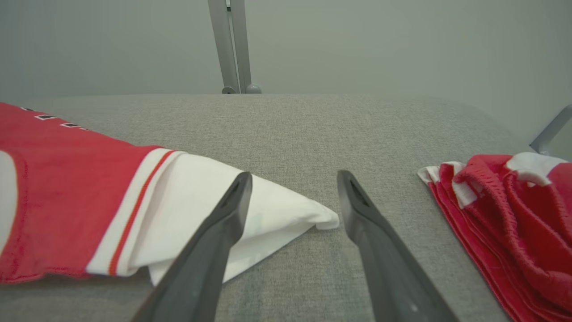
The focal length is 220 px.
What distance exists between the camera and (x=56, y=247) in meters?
0.112

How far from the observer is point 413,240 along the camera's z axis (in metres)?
0.150

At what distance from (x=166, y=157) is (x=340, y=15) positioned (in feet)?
1.658

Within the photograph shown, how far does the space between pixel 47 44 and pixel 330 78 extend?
70.2 cm

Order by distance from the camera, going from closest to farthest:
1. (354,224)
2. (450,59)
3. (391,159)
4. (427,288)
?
(427,288) < (354,224) < (391,159) < (450,59)

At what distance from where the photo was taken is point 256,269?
0.132 m

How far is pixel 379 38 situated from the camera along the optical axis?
20.44 inches

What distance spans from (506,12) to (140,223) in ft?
2.588

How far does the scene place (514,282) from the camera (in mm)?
123

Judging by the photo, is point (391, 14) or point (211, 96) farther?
point (391, 14)

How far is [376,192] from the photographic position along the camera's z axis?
17.8cm

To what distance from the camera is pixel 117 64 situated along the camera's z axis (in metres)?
0.535

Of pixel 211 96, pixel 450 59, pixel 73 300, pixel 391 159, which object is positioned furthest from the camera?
pixel 450 59

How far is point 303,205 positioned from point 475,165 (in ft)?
0.419

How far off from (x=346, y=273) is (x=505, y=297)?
0.304ft

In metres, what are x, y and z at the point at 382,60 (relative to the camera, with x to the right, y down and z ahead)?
(0.246, -0.254, 0.554)

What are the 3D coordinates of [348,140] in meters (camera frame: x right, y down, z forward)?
(0.065, -0.020, 0.227)

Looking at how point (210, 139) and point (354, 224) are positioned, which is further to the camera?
point (210, 139)

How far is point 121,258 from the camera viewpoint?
11.3cm

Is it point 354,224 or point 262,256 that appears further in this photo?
point 262,256

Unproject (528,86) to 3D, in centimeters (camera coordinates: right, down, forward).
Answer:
(70.4, -21.4, 60.0)

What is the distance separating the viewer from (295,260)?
13.7 centimetres

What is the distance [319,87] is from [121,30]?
1.610 ft
